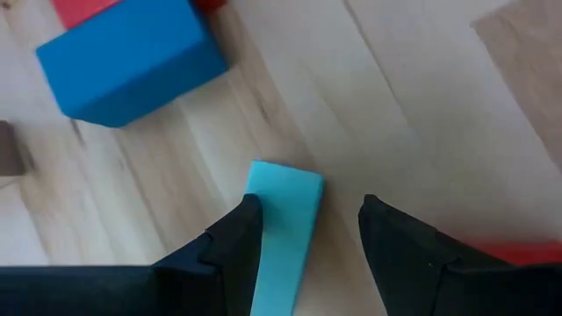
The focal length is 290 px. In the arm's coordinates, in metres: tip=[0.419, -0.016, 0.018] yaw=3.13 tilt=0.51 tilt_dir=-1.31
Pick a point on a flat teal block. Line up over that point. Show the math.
Flat teal block: at (283, 219)
Spot straight below the gripper: (309, 210)
Offset right in the image ≈ -0.010 m
Offset up in the image ≈ -0.003 m
Image right, in the arm's axes = (cos(yaw), sin(yaw)) = (cos(3.13), sin(3.13)) = (-1.000, 0.012)
Image up, in the arm's axes = (-sin(yaw), cos(yaw)) = (-0.012, -1.000)
Move = offset right * image right + offset up * image up = -0.010 * (-1.000, 0.012) + (-0.003) * (-0.012, -1.000) = (0.010, 0.003) m
Goal = tip + move = (0.419, -0.016) + (0.010, 0.003) = (0.429, -0.013) m
Length of the move = sqrt(0.010^2 + 0.003^2) = 0.010 m
Lined up before moving (within 0.02 m)? 0.010 < 0.02, so yes
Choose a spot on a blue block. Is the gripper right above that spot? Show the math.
Blue block: at (132, 57)
Spot straight below the gripper: (309, 210)
Offset right in the image ≈ -0.060 m
Offset up in the image ≈ 0.054 m
Image right, in the arm's axes = (cos(yaw), sin(yaw)) = (cos(3.13), sin(3.13)) = (-1.000, 0.012)
Image up, in the arm's axes = (-sin(yaw), cos(yaw)) = (-0.012, -1.000)
Move = offset right * image right + offset up * image up = -0.060 * (-1.000, 0.012) + 0.054 * (-0.012, -1.000) = (0.059, -0.055) m
Goal = tip + move = (0.419, -0.016) + (0.059, -0.055) = (0.478, -0.071) m
Length of the move = sqrt(0.059^2 + (-0.055)^2) = 0.081 m
Lined up (within 0.02 m)? 0.081 >= 0.02, so no
